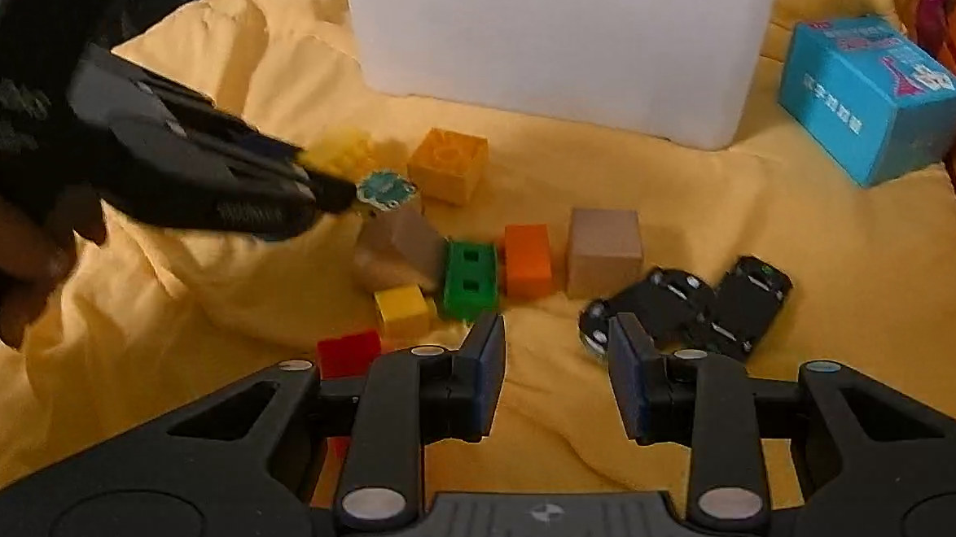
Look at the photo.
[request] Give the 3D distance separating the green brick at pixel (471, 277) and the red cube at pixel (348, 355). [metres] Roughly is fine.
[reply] ~0.07 meters.
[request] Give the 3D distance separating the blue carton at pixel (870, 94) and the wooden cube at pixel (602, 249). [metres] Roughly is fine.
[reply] ~0.19 meters.
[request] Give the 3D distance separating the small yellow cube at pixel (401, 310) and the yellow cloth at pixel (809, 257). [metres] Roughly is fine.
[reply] ~0.19 meters.
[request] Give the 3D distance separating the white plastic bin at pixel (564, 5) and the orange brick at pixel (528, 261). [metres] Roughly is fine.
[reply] ~0.14 meters.
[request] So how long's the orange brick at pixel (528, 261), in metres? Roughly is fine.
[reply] ~0.04 meters.
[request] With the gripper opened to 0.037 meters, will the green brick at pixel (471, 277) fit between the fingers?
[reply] Yes.
